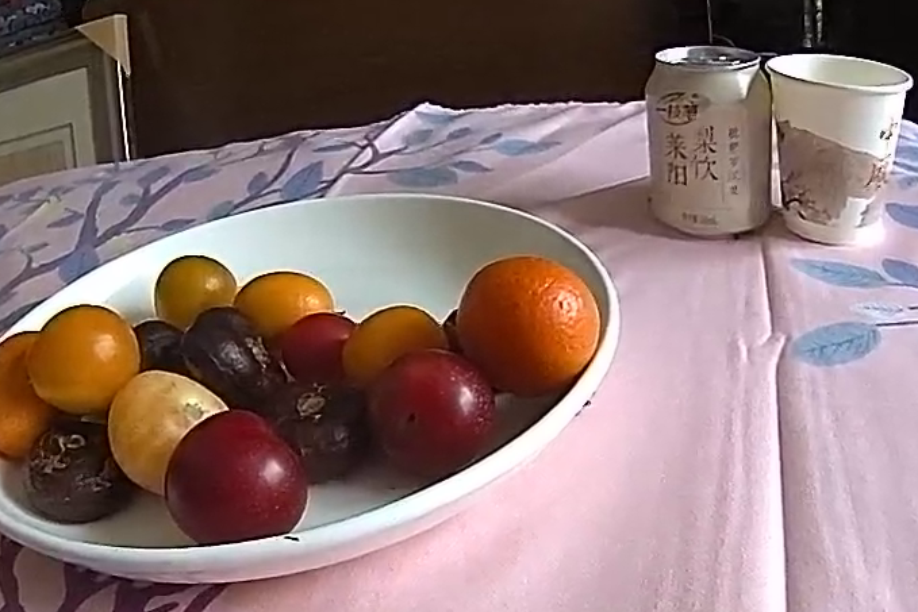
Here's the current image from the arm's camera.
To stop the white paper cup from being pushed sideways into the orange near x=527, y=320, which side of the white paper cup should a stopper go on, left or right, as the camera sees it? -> left
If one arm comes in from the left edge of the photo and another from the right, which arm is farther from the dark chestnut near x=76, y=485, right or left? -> right
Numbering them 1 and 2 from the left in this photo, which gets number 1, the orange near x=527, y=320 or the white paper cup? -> the orange
